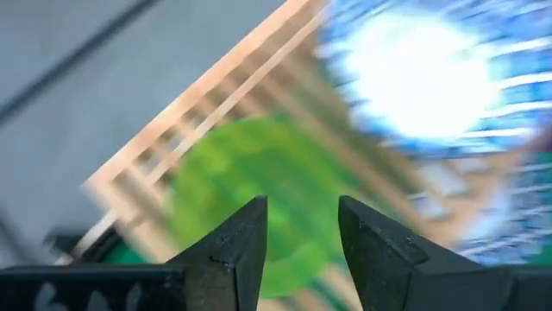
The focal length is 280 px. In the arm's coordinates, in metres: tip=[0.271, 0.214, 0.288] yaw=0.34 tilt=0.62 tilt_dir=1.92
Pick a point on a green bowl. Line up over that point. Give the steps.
Green bowl: at (251, 182)
Spot straight below the gripper: (293, 221)
Offset right in the picture ~ -0.034 m
Offset up in the picture ~ 0.031 m
Picture right, in the arm's axes = (cos(yaw), sin(yaw)) = (cos(0.34), sin(0.34)) = (0.943, 0.333)
Picture up, in the arm's axes = (-sin(yaw), cos(yaw)) = (-0.333, 0.943)
Move = offset right * picture right + offset up * picture up = -0.034 * (0.943, 0.333) + 0.031 * (-0.333, 0.943) = (-0.042, 0.018) m
New position = tip + move = (0.271, 0.214) + (-0.042, 0.018) = (0.229, 0.232) m
Length of the move = sqrt((-0.042)**2 + 0.018**2) = 0.046 m
Lined up already (within 0.02 m)? 0.046 >= 0.02, so no
